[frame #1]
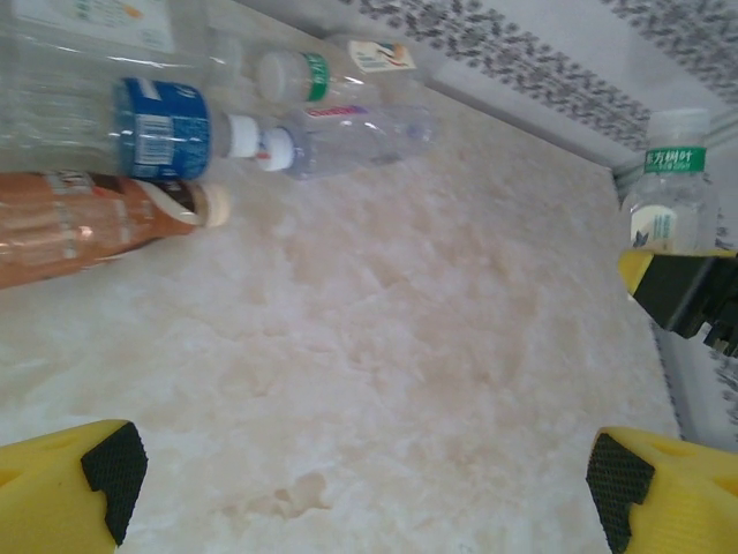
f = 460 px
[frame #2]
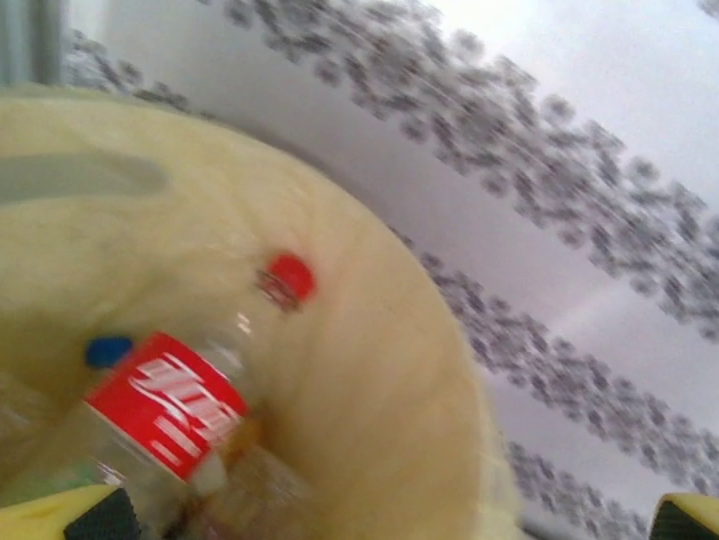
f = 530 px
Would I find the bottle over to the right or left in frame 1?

left

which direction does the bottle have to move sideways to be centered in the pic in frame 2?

right

